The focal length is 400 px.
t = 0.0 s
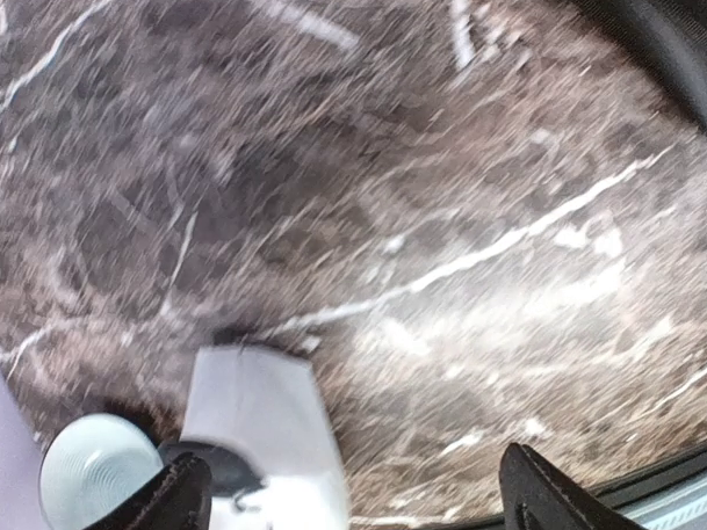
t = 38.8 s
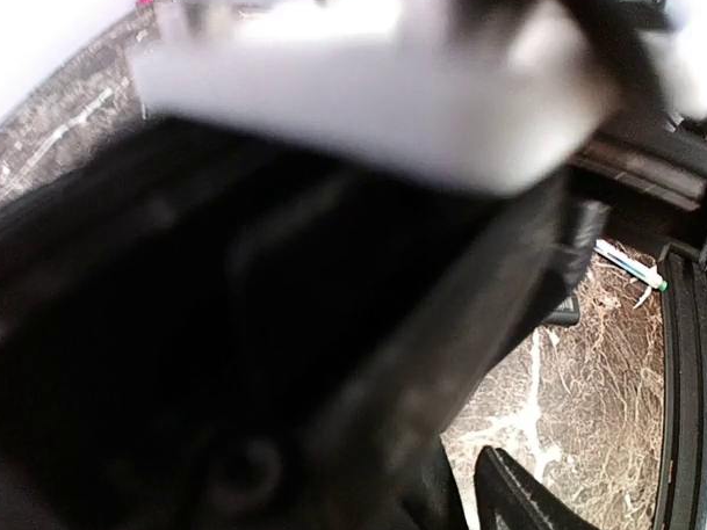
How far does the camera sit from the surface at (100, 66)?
371 millimetres.

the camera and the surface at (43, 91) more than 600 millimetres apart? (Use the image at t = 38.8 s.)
No.

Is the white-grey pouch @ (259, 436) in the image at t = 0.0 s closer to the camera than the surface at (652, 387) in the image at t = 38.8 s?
Yes.

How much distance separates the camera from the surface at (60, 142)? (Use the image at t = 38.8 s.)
302 millimetres.

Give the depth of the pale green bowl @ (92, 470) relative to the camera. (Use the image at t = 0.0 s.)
231 millimetres.

